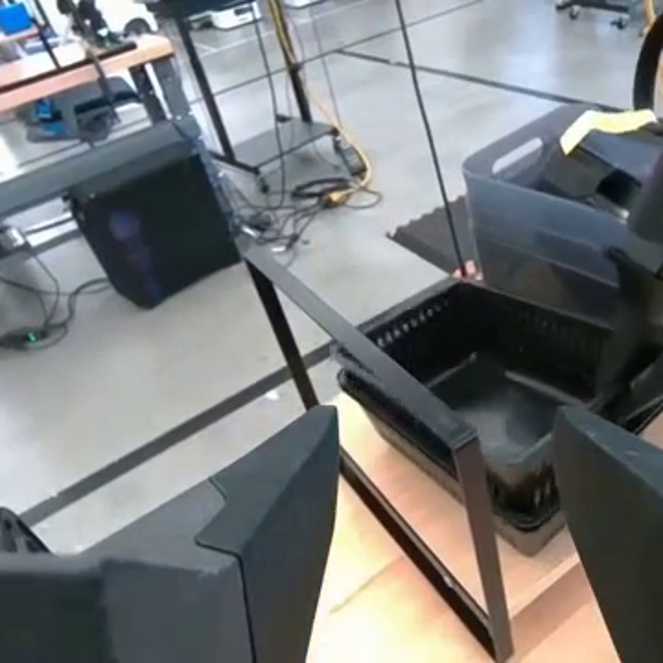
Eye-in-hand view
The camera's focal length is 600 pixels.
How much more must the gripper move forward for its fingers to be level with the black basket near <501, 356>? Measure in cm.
The black basket near <501, 356> lies ahead of the gripper tips, along the gripper axis, by 32.5cm.
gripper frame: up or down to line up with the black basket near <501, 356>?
To aim directly at the black basket near <501, 356>, the end effector must shift, in its own frame, down.
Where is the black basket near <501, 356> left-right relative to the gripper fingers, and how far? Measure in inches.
Centering the tool tip on the black basket near <501, 356> calls for a sideways translation of 2.8in to the right.
